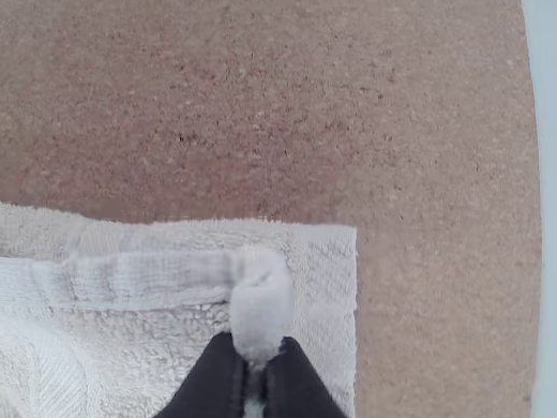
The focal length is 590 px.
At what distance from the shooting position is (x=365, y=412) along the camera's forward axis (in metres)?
0.195

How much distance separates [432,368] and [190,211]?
10.1cm

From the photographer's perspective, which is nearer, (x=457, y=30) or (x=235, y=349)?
(x=235, y=349)

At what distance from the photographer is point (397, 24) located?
205 millimetres

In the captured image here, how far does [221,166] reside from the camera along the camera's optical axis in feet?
0.659

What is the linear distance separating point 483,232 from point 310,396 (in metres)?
0.150

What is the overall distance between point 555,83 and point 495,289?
8.6 centimetres

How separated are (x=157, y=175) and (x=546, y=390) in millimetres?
168

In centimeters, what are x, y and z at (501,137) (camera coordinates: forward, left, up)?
(20.2, -8.2, 2.6)

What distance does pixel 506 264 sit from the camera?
199 millimetres

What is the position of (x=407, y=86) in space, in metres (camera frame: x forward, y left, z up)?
(0.203, -0.046, 0.044)

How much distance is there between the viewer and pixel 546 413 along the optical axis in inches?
7.75

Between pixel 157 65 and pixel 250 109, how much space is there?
0.038 meters

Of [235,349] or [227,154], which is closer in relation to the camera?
[235,349]

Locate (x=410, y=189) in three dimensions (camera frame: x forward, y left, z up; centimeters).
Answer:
(20.1, -4.6, 0.7)

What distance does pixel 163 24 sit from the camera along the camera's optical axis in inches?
8.06

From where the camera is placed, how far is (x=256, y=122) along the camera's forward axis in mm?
202

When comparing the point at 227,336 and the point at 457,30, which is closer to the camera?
the point at 227,336

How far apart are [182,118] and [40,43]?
6.8cm

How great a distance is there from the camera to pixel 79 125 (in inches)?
7.96

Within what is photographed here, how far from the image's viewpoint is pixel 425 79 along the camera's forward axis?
0.203 metres
